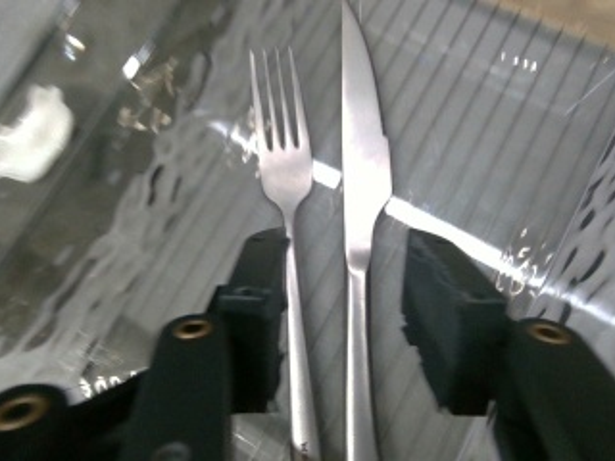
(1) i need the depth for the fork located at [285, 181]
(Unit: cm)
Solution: 18.3 cm.
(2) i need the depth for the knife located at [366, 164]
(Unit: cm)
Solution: 18.2 cm.
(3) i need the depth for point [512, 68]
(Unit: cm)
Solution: 18.8 cm.
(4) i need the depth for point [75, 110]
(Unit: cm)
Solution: 20.1 cm.
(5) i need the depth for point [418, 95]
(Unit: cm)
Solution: 18.9 cm.
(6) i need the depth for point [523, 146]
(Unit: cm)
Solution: 18.1 cm.
